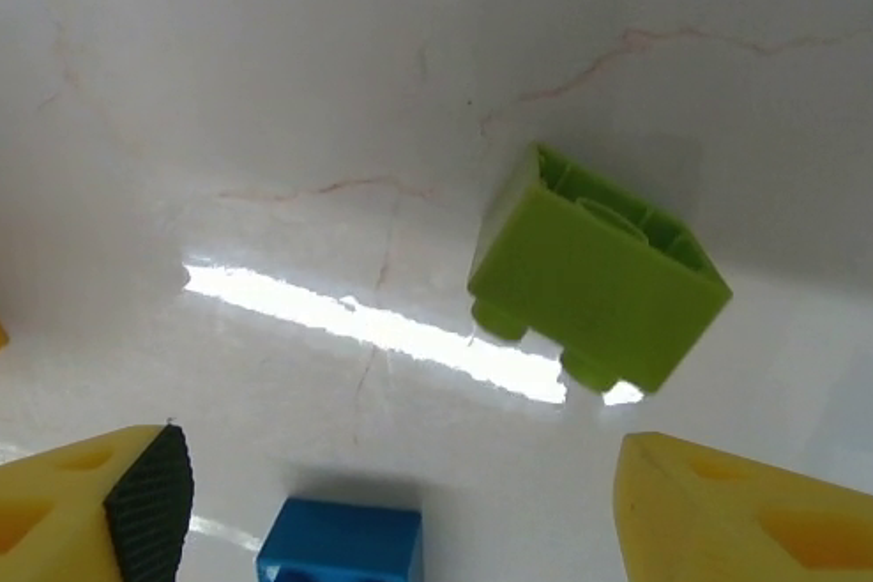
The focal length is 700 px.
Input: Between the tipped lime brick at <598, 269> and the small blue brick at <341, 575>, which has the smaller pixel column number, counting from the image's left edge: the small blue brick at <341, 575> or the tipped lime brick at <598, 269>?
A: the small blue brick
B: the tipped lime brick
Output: A: the small blue brick
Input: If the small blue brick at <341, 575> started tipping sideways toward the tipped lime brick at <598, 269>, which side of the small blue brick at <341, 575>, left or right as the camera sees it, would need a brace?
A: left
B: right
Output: B: right
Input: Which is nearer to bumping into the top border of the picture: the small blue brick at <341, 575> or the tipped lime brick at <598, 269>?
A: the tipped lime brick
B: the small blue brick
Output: A: the tipped lime brick
